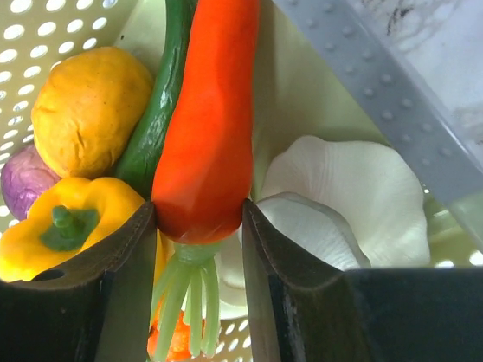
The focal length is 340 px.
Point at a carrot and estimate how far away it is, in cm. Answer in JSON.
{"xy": [202, 177], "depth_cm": 13.3}
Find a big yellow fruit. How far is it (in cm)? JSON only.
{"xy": [93, 98], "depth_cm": 15.6}
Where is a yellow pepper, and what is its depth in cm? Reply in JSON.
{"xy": [80, 211], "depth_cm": 16.5}
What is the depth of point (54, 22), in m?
0.15
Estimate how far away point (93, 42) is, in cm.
18.4
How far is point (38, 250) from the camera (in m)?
0.15
